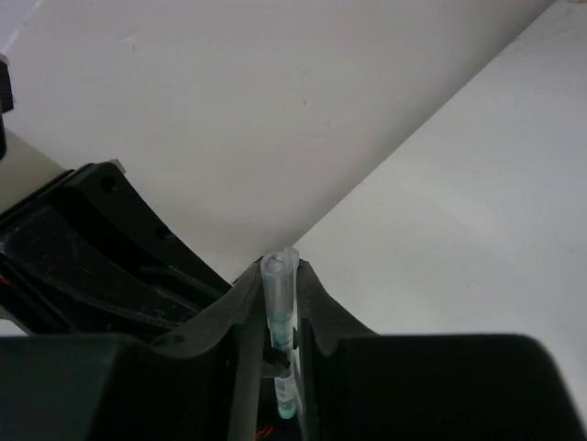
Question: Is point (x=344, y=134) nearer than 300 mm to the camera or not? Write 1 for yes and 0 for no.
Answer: 0

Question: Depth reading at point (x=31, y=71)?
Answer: 519 mm

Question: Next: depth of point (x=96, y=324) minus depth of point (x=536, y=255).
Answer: -211 mm

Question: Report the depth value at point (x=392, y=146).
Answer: 702 mm

